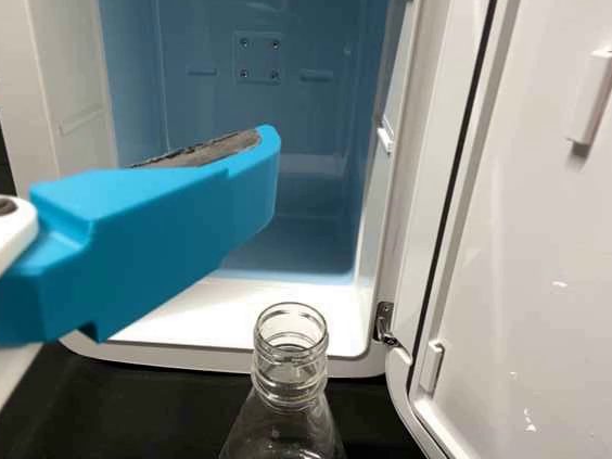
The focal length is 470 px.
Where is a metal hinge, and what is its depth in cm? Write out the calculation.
Pixel: (383, 315)
Edges: (385, 302), (385, 343)
Size in pixels = 343 - 302 = 41 px
Real size ~ 2.9 cm
Depth = focal length * real size / size in pixels = 470 * 2.9 / 41 = 33.2 cm
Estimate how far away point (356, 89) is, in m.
0.434
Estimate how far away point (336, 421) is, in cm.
34.2
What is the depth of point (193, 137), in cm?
46.2
